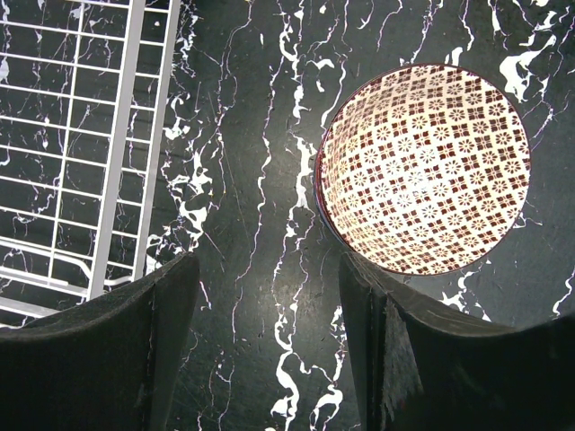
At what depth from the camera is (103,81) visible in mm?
338

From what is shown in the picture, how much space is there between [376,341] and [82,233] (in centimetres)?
34.0

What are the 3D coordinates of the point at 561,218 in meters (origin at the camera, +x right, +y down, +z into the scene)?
(0.230, 0.000, 0.294)

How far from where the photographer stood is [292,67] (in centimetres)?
31.6

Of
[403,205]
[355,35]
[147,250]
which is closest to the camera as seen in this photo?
[403,205]

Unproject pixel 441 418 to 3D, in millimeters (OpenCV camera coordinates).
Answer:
(29, 37, 65)

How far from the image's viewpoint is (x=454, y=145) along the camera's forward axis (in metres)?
0.221

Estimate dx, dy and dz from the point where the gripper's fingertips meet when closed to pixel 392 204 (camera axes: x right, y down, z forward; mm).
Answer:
(74, -26, 75)

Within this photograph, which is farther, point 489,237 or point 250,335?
point 250,335

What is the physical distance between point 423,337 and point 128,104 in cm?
23.6

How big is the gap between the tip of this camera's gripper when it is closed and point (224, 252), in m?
0.190

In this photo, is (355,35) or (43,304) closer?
(355,35)

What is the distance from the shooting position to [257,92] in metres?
0.321

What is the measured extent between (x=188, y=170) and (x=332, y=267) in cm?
16.2

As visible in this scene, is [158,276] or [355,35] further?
[355,35]

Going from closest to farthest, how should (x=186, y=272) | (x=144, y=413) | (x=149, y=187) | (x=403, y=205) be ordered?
(x=144, y=413), (x=186, y=272), (x=403, y=205), (x=149, y=187)

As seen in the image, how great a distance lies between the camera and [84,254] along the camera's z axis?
348mm

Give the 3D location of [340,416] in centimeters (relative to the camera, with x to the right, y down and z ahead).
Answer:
(4.9, 18.3, 32.4)

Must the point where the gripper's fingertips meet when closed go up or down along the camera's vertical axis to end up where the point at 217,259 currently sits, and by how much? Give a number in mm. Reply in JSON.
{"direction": "down", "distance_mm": 22}

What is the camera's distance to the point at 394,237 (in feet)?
0.725

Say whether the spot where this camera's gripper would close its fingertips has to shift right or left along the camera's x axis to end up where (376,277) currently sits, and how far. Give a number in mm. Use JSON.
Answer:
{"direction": "right", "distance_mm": 35}

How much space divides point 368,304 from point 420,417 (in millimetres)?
35

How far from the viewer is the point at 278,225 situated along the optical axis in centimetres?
32.4

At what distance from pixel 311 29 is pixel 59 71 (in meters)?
0.248

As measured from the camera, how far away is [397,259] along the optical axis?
0.203 m

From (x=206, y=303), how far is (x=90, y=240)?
0.132m

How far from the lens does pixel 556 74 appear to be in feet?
0.950
